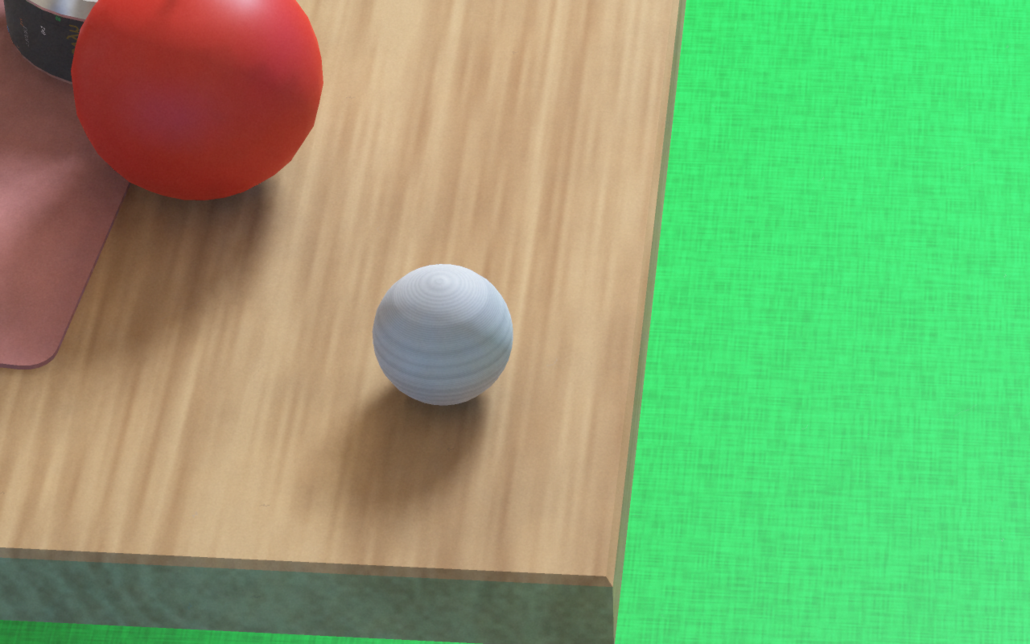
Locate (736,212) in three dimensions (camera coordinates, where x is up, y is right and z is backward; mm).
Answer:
(61, 122, -2209)

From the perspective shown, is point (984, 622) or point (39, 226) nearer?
point (39, 226)

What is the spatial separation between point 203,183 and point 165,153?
16 mm

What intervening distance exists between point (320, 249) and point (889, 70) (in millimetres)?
1148

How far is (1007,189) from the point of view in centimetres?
221.7

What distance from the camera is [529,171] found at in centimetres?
122.0

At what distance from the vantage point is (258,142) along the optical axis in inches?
46.32

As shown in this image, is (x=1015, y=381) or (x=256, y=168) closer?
(x=256, y=168)

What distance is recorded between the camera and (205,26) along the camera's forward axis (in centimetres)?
116.7

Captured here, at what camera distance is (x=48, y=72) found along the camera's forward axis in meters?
1.25

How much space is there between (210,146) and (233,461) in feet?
0.34

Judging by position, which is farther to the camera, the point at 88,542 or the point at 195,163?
the point at 195,163

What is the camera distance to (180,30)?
3.827 feet

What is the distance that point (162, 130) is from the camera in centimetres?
116.8

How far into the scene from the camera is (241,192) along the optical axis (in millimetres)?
1216

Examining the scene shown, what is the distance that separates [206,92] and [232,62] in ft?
0.04

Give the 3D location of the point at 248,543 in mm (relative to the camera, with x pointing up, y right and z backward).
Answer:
(-61, -73, -1100)
